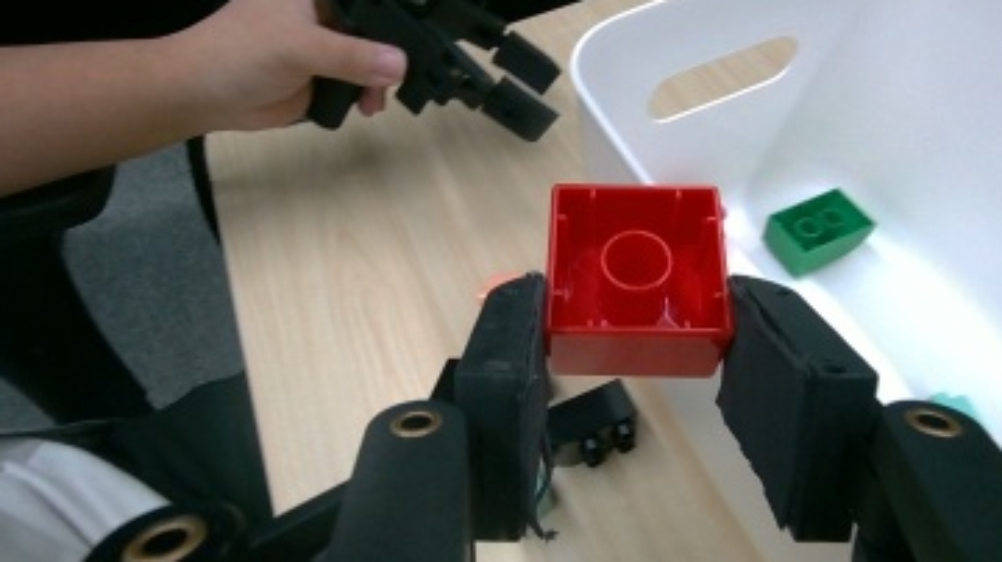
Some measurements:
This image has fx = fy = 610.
| true width of the green brick at x=822, y=229 | 3.6 cm |
| the green brick at x=822, y=229 estimated length | 5.1 cm |
| more distant of the green brick at x=822, y=229 / the bin | the green brick |
| est. distance the bin at x=972, y=146 to the red brick at x=635, y=282 | 23.7 cm |
| the red brick at x=635, y=282 depth estimate | 12.3 cm |
